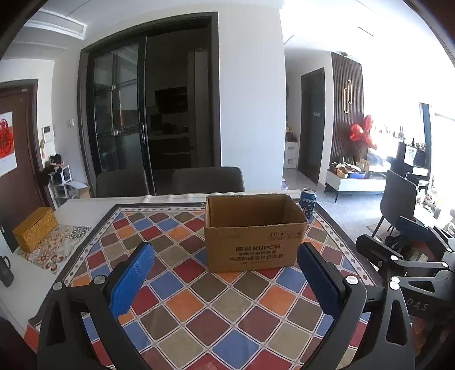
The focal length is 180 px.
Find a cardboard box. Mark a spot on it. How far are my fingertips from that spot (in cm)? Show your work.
Where the fingertips would meet: pixel (225, 239), depth: about 13.1 cm
Cardboard box: pixel (252, 233), depth: about 35.6 cm
Ahead = object depth - fingertip depth = 35.6 - 13.1 = 22.5 cm
Right of the fingertips: about 5.7 cm
Down from the fingertips: about 4.9 cm
Distance = sqrt(ahead^2 + right^2 + down^2) = sqrt(22.5^2 + 5.7^2 + 4.9^2) = 23.7 cm
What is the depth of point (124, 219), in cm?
64.0
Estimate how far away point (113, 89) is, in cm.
128.9
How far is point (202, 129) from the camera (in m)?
1.60
